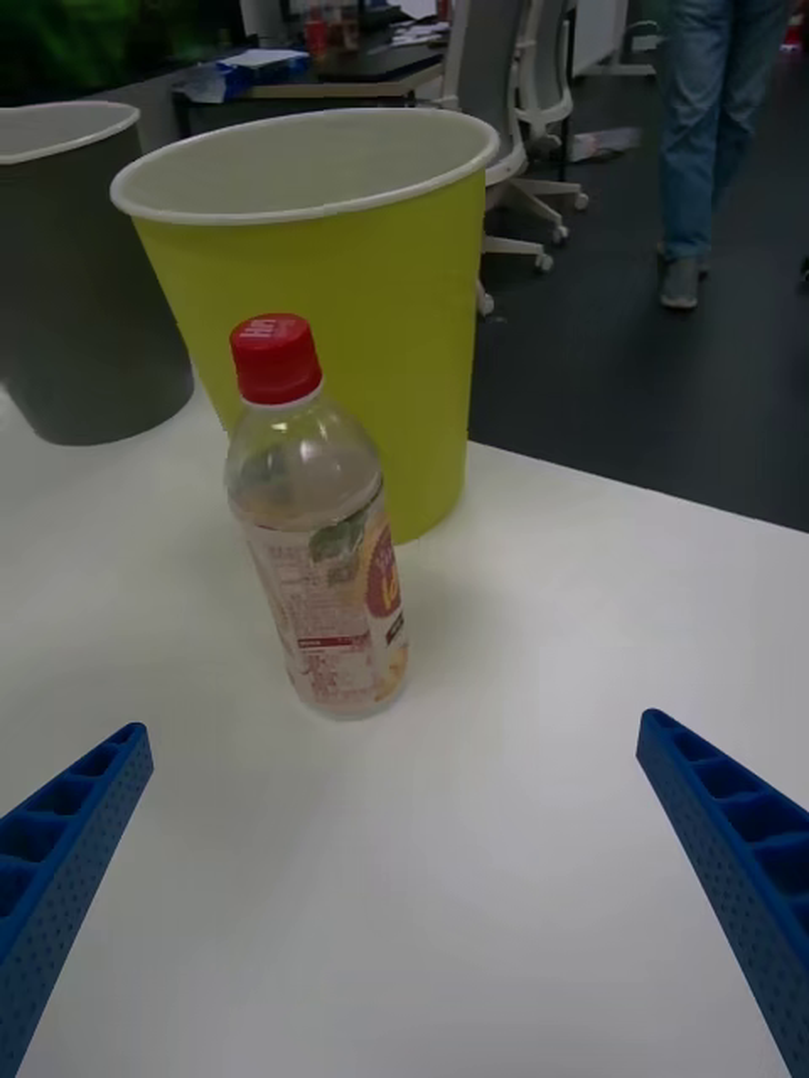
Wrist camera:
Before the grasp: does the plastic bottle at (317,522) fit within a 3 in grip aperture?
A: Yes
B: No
A: Yes
